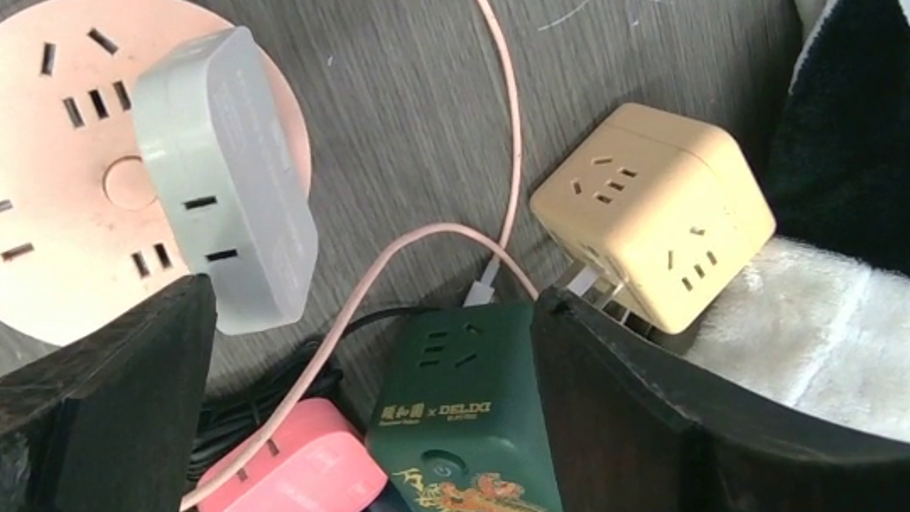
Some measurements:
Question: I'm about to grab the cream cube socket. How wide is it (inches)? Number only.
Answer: 2.8

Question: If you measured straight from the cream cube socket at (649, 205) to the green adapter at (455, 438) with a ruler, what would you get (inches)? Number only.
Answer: 3.9

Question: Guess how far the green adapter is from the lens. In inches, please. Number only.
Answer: 8.7

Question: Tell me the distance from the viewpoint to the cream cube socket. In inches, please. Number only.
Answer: 9.4

